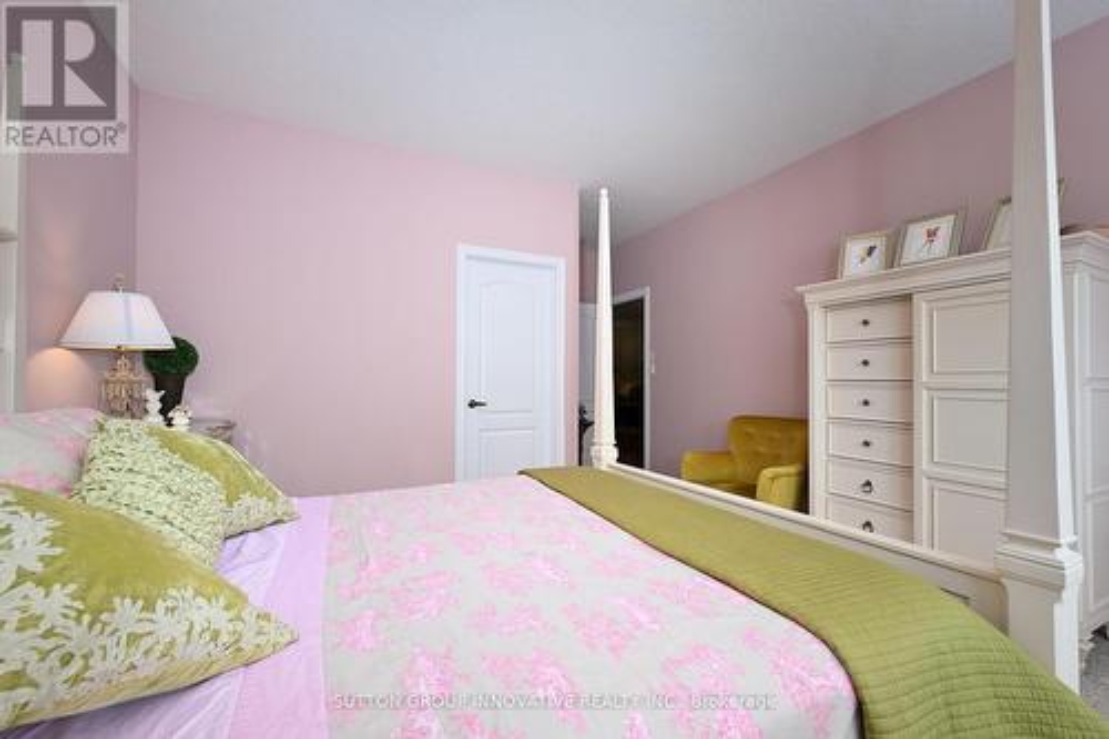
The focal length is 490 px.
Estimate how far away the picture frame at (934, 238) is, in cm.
234.8
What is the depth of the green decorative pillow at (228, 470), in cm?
122.3
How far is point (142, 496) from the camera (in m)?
0.957
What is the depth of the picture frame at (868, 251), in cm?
262.7
